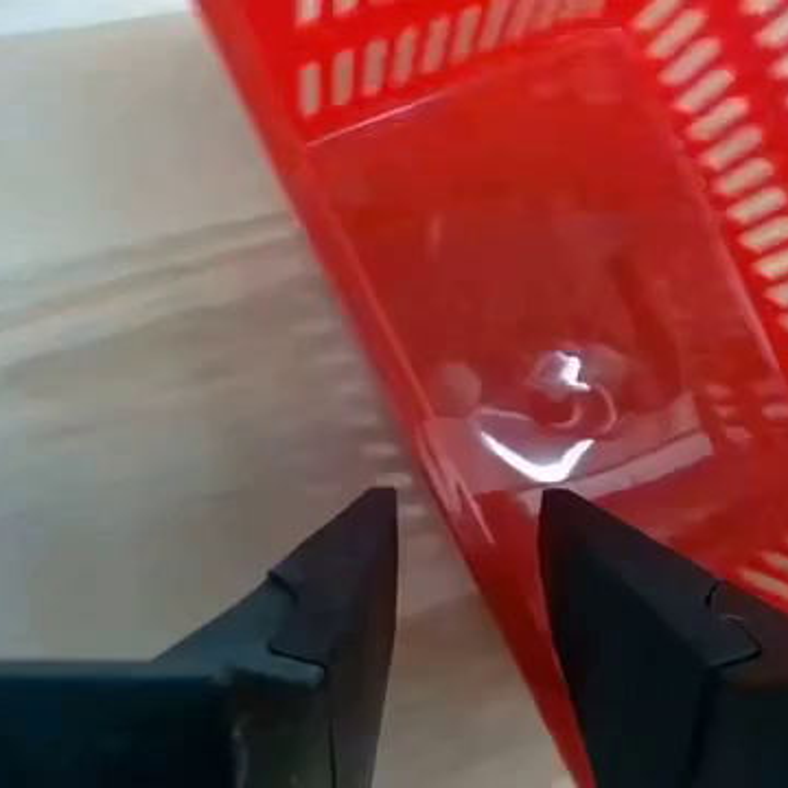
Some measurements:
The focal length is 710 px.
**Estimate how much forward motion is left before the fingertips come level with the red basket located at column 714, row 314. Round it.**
7 centimetres

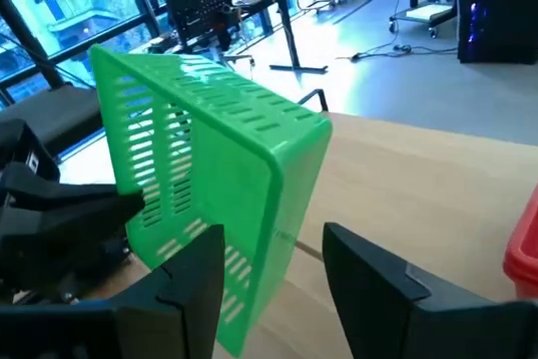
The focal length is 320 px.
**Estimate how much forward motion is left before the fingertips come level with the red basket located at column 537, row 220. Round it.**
6 centimetres

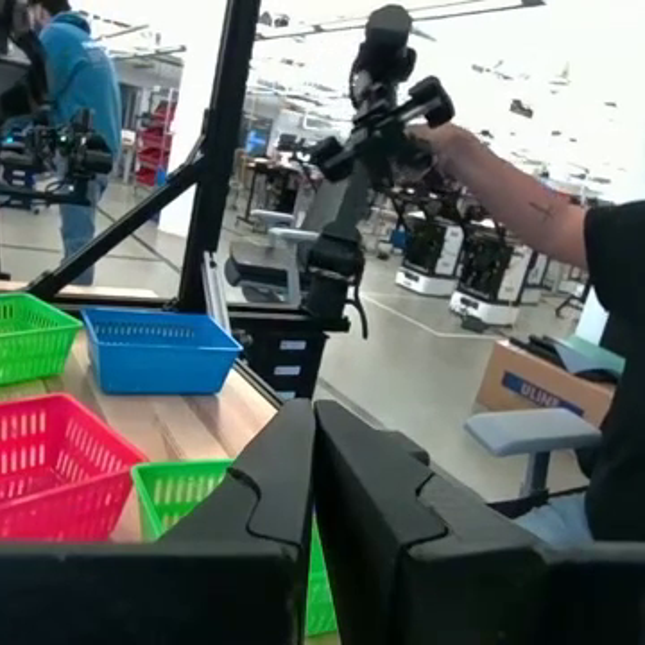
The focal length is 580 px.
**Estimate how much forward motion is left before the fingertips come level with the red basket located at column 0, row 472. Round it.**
25 centimetres

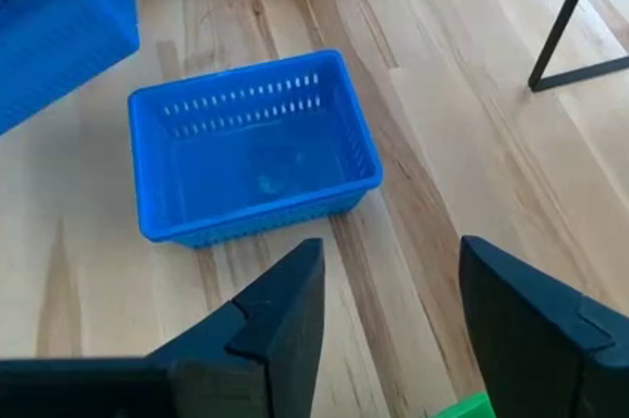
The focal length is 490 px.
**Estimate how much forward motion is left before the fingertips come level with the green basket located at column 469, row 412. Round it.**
9 centimetres

